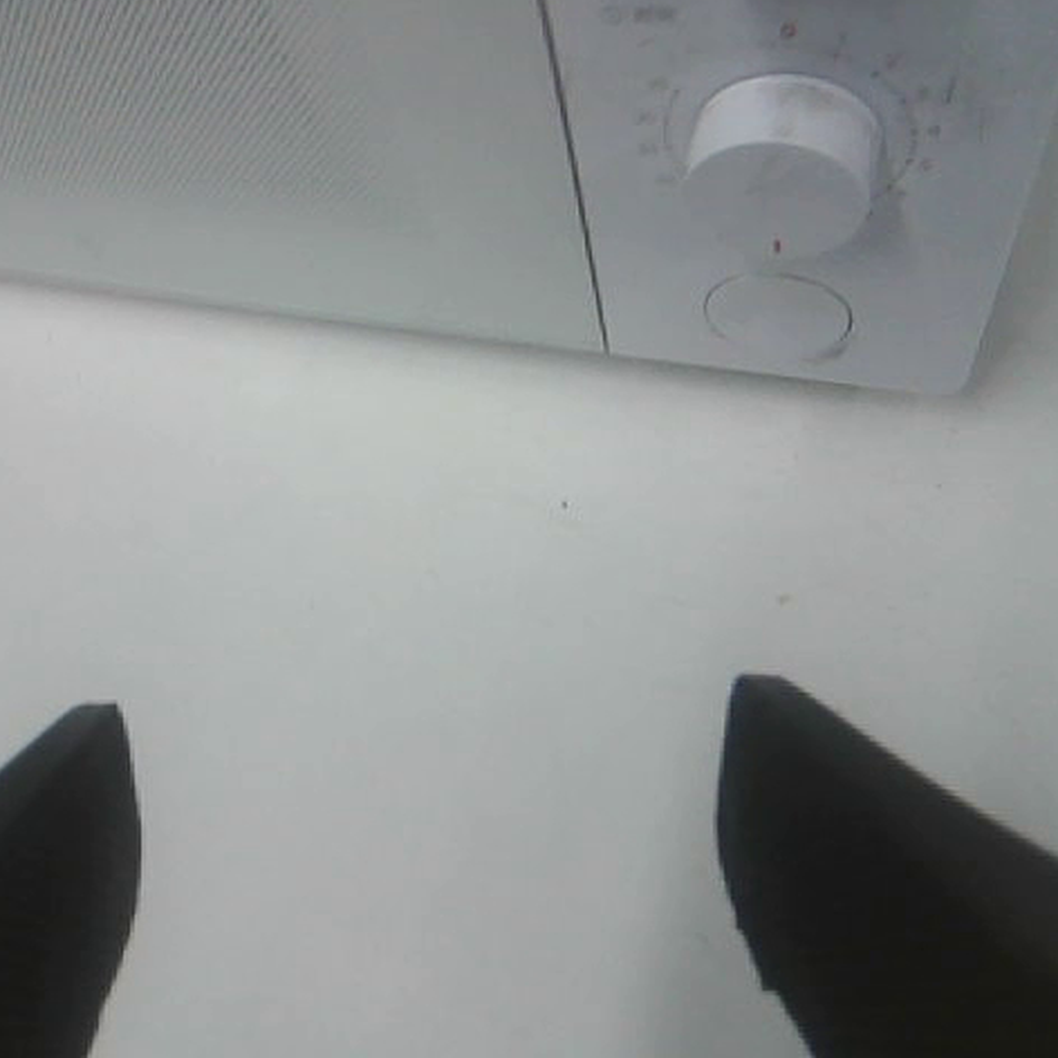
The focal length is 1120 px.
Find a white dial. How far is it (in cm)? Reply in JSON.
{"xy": [785, 149], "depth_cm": 21.5}
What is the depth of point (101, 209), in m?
0.340
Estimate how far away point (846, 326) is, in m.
0.270
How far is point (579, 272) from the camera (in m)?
0.287
